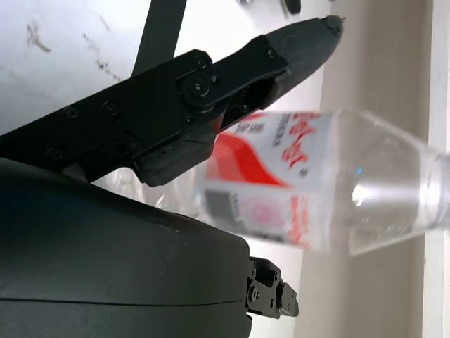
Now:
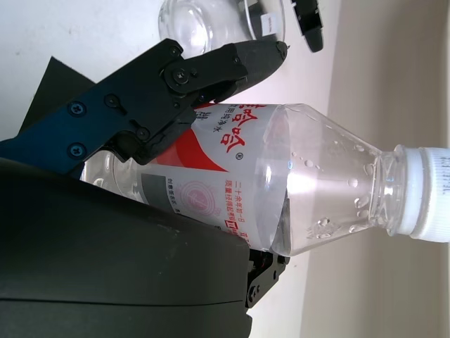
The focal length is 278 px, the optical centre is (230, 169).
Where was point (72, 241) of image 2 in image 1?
on the gripper
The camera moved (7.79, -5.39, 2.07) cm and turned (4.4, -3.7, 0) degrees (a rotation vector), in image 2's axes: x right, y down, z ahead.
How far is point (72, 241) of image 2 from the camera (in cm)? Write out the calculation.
In image 1: it moves with the camera, so can't triangulate
Estimated depth ≈ 5.2 cm
